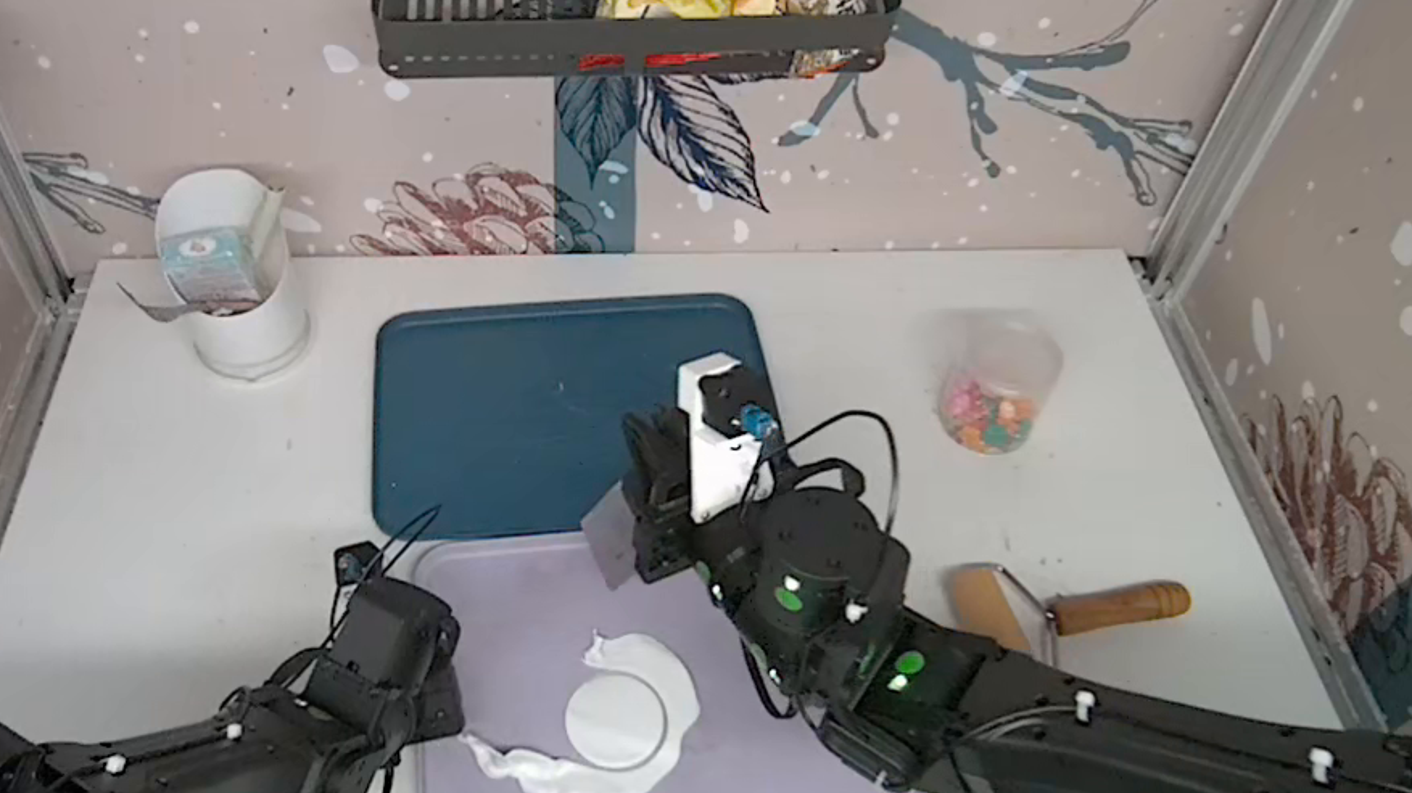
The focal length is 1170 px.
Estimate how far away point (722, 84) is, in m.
1.126
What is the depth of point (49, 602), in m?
0.996
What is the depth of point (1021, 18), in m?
1.082
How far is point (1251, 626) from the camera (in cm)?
97.2
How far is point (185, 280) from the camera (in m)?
1.072
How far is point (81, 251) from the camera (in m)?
1.248
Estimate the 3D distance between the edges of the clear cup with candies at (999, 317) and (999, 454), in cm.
12.9
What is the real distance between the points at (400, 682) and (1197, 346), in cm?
93.2
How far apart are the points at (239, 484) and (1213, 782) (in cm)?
80.5
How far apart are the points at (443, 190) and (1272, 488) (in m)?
0.849
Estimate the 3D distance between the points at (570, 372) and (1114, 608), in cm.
51.5
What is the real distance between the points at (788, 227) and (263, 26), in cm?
56.9
